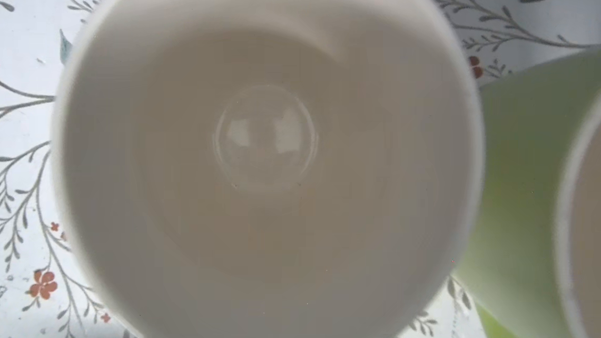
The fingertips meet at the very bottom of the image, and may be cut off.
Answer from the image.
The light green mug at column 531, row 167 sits 74 millimetres from the camera.
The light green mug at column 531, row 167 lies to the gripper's right.
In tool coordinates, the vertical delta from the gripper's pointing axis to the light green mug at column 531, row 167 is 47 millimetres up.
